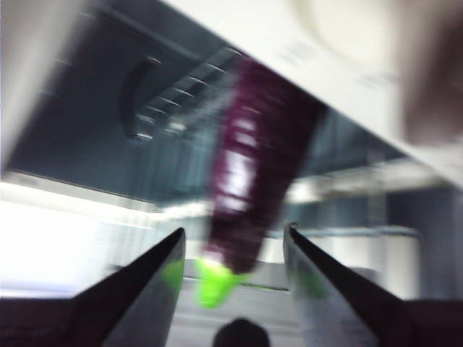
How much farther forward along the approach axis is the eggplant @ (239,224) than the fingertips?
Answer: Estimated 0.007 m.
